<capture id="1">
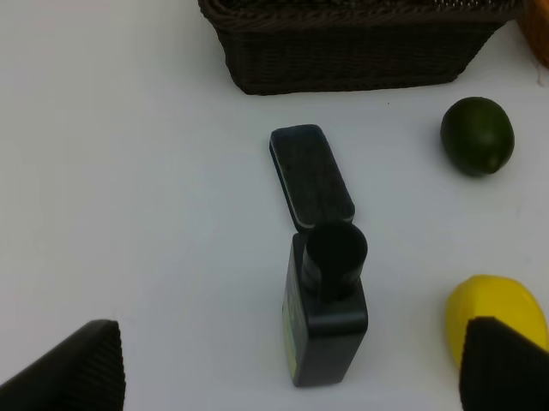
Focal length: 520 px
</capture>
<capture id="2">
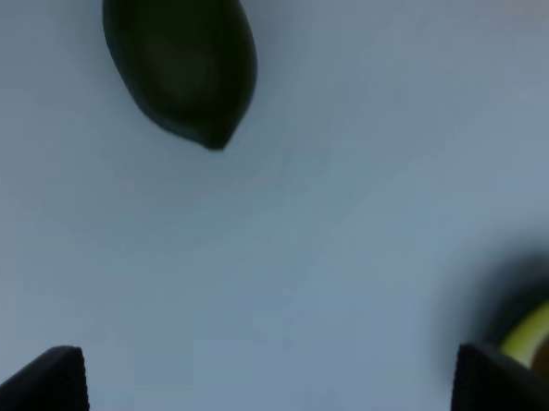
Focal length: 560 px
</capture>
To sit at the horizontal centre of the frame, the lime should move right.
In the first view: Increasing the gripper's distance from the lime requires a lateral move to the left.
